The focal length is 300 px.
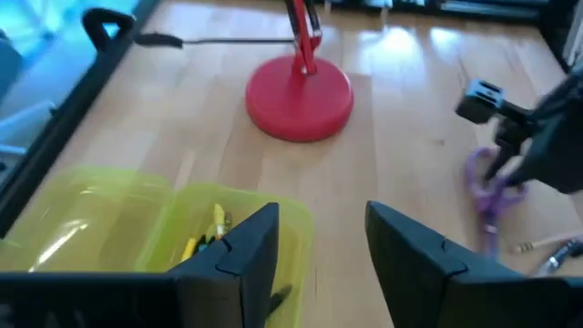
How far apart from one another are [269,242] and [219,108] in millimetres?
353

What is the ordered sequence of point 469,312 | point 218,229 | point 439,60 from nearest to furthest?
point 469,312 < point 218,229 < point 439,60

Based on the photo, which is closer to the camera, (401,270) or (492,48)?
(401,270)

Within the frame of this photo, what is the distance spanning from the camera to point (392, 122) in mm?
413

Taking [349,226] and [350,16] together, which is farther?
[350,16]

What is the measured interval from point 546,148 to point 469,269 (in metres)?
0.26

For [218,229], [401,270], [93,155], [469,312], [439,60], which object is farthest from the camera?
[439,60]

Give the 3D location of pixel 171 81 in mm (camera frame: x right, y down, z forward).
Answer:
(-180, -126, 433)

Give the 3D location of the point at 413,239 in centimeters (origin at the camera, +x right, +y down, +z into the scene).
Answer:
(3.0, 1.8, 7.5)

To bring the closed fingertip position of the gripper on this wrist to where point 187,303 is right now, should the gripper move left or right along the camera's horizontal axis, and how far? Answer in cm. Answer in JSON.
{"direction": "left", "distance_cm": 2.4}

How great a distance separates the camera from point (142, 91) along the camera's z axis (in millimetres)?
419

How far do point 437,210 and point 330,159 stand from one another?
0.457 ft

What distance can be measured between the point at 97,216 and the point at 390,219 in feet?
1.08

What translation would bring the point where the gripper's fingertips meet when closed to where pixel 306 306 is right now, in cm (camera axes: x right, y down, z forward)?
(0.2, 11.3, 16.8)

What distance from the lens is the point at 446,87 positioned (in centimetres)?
45.7

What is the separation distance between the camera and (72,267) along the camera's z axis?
11.07 inches

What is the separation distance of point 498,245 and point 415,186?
106 millimetres

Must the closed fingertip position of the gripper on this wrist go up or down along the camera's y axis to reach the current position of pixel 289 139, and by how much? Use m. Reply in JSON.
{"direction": "up", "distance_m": 0.053}

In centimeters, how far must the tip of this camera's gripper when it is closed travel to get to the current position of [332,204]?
23.3

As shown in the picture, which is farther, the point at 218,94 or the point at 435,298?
the point at 218,94

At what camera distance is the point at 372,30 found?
1.746 feet

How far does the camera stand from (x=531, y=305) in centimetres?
3.9

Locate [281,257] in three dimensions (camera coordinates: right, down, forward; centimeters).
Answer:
(-1.3, 9.3, 30.1)

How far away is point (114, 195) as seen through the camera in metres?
0.33

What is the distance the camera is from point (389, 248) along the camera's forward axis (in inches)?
3.27

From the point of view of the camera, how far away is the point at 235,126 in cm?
39.4

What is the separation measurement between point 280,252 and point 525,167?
0.24 metres
